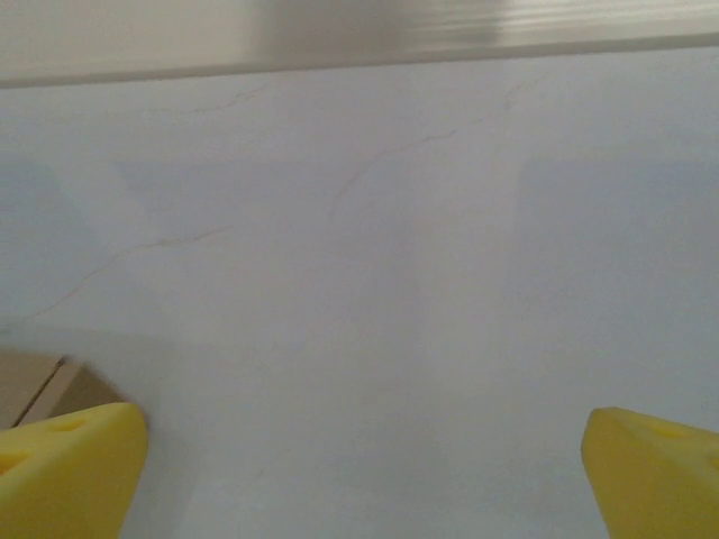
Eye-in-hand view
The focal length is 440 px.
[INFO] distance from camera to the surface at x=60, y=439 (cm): 7.3
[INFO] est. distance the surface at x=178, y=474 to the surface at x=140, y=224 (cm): 17.5
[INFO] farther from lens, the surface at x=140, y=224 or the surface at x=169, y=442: surface at x=140, y=224
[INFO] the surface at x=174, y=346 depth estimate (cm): 21.5
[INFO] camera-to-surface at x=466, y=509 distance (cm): 14.9
